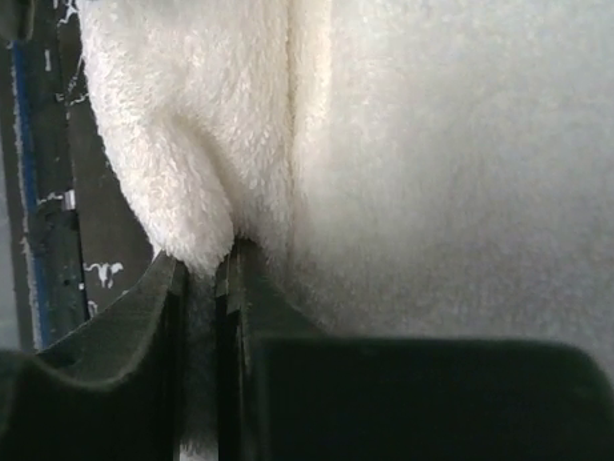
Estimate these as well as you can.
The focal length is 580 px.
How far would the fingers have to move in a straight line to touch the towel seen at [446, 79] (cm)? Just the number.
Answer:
7.5
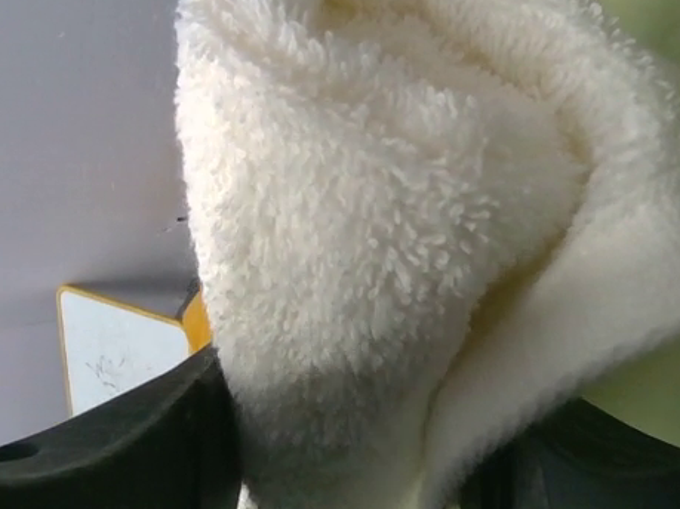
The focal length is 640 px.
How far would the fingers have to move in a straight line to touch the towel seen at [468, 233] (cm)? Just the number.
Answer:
6.6
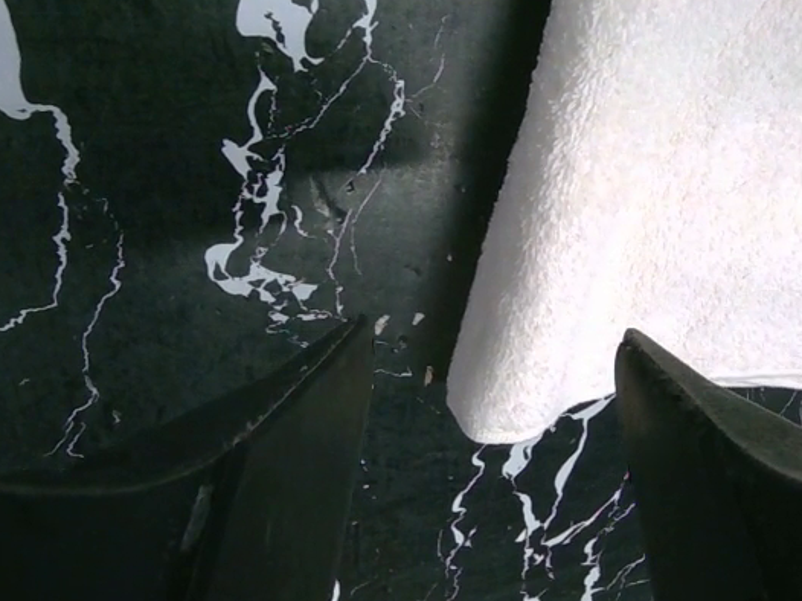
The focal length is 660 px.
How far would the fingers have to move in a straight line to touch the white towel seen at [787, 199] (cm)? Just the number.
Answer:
14.5
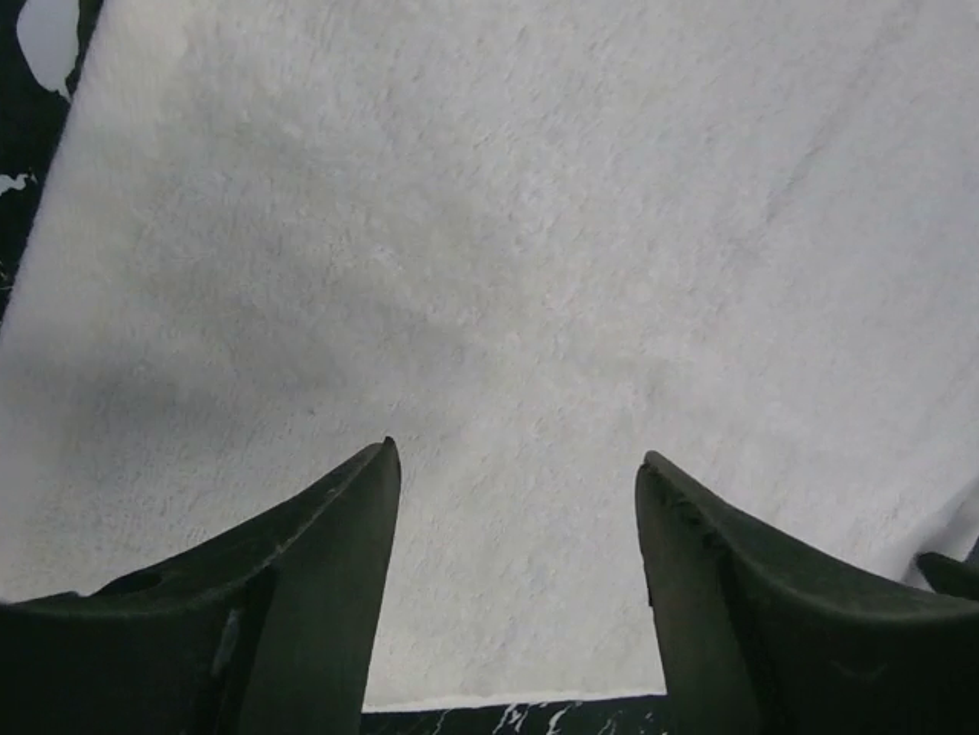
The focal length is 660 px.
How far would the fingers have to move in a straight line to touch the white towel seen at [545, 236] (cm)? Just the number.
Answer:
6.3
